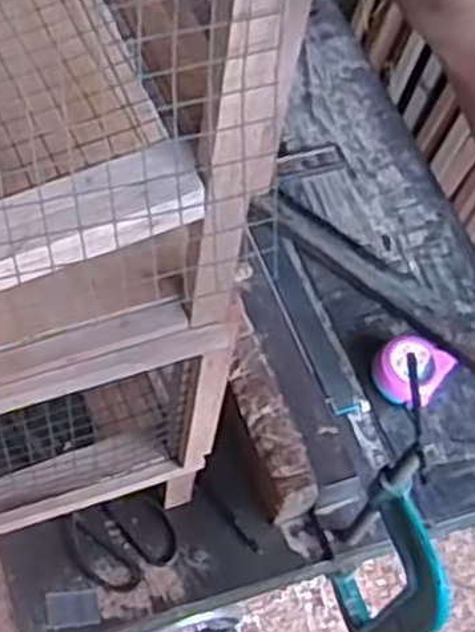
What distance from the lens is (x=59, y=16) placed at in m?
0.550

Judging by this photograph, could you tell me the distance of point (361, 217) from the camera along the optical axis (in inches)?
41.28

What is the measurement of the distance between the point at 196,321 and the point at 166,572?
1.061 ft

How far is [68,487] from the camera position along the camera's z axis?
690mm

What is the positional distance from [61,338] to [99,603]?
1.068 ft

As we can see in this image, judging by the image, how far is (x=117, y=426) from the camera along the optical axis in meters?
0.772

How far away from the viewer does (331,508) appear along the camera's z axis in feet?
2.704

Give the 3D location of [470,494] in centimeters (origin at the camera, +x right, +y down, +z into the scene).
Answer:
(22.3, 17.1, 88.5)

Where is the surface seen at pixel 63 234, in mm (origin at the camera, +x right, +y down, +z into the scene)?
(-75, -34, 403)

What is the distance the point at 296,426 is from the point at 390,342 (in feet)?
0.541

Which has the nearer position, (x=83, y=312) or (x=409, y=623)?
(x=83, y=312)

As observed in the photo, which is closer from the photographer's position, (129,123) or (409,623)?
(129,123)

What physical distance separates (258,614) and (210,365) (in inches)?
36.63

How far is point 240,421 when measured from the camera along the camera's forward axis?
840 millimetres

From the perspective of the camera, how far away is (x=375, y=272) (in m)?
0.988

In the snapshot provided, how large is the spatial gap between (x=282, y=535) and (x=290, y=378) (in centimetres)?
14.4

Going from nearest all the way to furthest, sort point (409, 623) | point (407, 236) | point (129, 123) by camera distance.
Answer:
point (129, 123) → point (409, 623) → point (407, 236)

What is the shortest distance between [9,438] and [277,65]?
20.57 inches

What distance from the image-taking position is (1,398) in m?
0.532

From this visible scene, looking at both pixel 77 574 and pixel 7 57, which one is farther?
pixel 77 574

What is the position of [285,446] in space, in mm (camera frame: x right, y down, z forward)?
(42, 115, 811)

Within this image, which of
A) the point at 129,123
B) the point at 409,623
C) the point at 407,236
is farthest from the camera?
the point at 407,236

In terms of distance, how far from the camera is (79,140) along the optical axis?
50.4cm
